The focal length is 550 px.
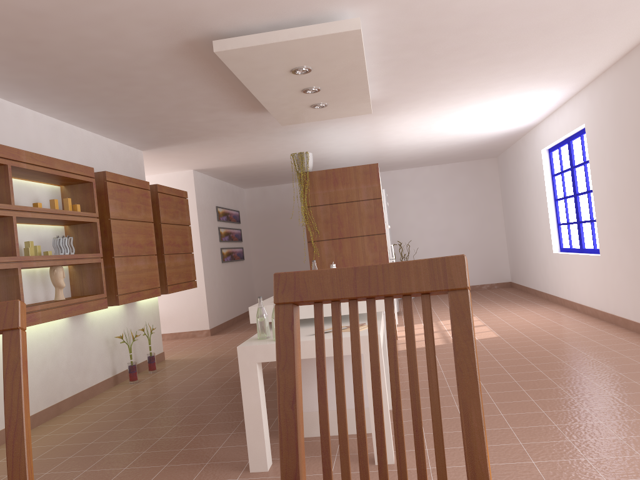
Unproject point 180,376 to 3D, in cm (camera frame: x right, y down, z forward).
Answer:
(-138, 135, 548)

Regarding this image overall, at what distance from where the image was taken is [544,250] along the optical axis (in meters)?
8.06

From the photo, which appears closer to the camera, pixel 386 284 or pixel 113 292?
pixel 386 284

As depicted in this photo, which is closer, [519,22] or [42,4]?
[42,4]

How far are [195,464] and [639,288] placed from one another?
4234 millimetres

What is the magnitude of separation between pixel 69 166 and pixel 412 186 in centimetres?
754

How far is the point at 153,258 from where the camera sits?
5.70 meters

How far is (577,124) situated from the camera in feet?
20.3

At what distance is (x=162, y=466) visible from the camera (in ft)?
10.0

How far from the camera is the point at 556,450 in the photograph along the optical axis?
269cm

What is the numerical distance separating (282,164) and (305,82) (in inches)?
180

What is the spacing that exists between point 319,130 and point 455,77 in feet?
6.64

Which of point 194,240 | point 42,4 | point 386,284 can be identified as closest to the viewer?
point 386,284

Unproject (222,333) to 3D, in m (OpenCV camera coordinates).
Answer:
(-1.48, 1.42, 8.41)

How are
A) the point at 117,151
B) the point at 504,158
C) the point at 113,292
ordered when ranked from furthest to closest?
the point at 504,158
the point at 117,151
the point at 113,292

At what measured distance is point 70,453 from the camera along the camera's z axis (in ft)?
11.4

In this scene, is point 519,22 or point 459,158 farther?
point 459,158

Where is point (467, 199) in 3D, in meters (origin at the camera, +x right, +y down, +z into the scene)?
(2.85, -0.78, 10.73)

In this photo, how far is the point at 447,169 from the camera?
10774 mm

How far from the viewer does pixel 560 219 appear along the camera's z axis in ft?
25.1

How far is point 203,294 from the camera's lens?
27.1 feet

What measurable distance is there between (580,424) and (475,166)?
8220mm

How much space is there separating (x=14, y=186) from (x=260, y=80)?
200 cm
